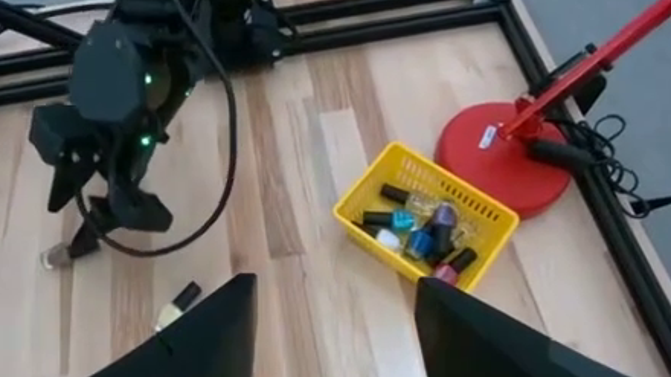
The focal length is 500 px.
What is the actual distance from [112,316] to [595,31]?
2.024 m

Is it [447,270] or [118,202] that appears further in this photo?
[447,270]

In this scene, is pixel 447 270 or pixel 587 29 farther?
pixel 587 29

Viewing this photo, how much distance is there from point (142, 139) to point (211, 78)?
0.257 m

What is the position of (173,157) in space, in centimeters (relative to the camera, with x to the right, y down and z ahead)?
(-20.3, -3.8, 60.3)

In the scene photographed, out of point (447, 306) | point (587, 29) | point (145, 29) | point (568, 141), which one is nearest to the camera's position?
point (447, 306)

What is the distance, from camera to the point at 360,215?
0.561 meters

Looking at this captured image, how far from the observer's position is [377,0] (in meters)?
0.718

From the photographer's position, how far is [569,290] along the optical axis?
53.1 cm

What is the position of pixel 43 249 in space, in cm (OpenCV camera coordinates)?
(-33.7, 7.0, 53.8)

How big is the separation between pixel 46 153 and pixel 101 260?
6.89 inches

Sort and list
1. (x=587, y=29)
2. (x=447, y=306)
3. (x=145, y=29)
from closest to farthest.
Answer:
(x=447, y=306)
(x=145, y=29)
(x=587, y=29)

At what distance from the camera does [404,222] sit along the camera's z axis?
544mm

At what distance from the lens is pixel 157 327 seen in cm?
49.8

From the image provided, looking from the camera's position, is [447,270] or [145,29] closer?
[145,29]

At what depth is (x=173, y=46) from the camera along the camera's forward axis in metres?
0.425

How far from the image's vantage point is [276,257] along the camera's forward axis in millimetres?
541

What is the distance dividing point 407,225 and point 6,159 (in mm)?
508

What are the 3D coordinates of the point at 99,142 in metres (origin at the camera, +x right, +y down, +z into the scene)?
(-0.206, -0.040, 0.417)

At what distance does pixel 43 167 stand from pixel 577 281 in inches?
25.00

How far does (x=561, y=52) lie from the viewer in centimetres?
190.4

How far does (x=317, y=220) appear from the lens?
1.852 feet

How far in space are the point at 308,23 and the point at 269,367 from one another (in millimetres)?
471
